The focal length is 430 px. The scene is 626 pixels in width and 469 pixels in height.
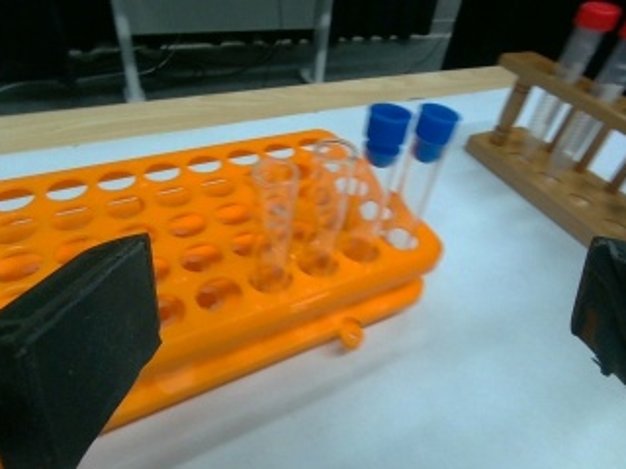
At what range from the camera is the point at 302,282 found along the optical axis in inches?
7.05

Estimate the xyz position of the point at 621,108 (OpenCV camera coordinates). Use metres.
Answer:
(0.197, -0.081, 0.264)

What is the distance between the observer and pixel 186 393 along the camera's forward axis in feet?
0.570

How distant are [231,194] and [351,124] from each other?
0.200 m

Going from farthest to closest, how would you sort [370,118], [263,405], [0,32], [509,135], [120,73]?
[120,73], [0,32], [509,135], [263,405], [370,118]

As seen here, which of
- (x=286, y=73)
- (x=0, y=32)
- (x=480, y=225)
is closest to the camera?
(x=480, y=225)

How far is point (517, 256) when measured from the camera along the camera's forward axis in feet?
0.911

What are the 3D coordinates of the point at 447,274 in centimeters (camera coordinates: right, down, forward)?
(8.2, 2.5, 25.9)

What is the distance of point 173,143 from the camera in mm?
331

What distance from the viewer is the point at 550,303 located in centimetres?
25.0

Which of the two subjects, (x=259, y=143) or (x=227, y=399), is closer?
(x=227, y=399)

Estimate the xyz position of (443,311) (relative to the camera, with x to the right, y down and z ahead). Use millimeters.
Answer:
(73, 43, 237)

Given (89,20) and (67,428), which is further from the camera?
(89,20)

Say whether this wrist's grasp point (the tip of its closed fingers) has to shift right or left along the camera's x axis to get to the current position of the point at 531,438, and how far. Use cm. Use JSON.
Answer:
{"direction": "right", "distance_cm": 8.6}

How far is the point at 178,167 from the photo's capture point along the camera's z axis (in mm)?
230

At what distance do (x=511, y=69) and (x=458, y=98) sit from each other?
14.9 centimetres

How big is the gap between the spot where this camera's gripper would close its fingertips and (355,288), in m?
0.076

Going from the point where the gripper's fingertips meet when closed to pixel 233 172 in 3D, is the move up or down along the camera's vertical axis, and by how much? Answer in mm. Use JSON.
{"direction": "up", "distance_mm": 41}

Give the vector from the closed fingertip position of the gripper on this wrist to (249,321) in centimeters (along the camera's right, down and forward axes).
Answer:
(-3.7, 2.6, 5.2)

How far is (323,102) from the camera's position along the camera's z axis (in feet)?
1.503

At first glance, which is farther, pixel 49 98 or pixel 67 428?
pixel 49 98

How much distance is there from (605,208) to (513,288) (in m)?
0.117

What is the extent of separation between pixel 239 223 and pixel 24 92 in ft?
5.940

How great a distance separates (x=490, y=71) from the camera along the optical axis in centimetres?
58.2

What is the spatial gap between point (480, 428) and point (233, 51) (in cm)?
215.2

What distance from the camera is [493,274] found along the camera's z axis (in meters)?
0.263

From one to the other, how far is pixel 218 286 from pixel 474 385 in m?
0.132
